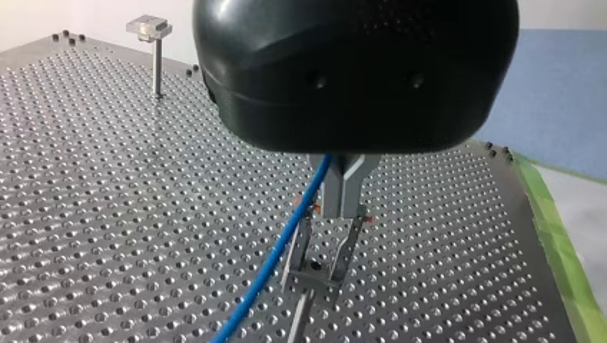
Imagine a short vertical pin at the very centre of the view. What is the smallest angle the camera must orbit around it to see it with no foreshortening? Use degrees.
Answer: 31
